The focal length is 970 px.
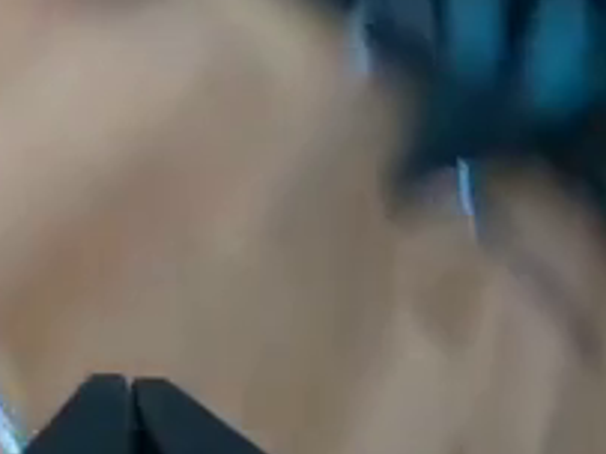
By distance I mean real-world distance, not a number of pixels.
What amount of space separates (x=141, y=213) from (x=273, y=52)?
19.0cm

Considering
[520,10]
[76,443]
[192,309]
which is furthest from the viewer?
[192,309]

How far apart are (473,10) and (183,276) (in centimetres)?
17.0

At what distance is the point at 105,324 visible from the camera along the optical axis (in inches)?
15.65

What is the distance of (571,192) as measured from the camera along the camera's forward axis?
0.697 meters

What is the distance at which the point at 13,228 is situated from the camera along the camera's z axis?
15.72 inches

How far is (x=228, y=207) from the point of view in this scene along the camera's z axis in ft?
1.604

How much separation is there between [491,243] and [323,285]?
148 mm

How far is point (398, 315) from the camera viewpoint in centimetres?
51.4

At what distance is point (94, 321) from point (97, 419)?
1.030ft

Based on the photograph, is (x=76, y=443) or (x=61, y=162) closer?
(x=76, y=443)

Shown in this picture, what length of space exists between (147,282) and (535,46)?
0.600ft

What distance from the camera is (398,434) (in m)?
0.460

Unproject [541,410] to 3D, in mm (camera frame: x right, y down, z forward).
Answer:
(117, 94, 533)

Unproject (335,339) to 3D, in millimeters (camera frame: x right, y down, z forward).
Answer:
(13, 53, 474)

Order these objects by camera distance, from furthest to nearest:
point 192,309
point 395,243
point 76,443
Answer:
point 395,243 → point 192,309 → point 76,443

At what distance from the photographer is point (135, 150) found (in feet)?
1.560

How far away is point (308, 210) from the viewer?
525 millimetres

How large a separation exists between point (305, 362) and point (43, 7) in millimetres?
232

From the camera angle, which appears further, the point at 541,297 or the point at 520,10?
the point at 541,297

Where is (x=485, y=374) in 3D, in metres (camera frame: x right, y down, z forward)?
(0.088, 0.075, 0.524)

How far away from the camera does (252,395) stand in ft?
1.380

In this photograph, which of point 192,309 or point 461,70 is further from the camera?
point 192,309
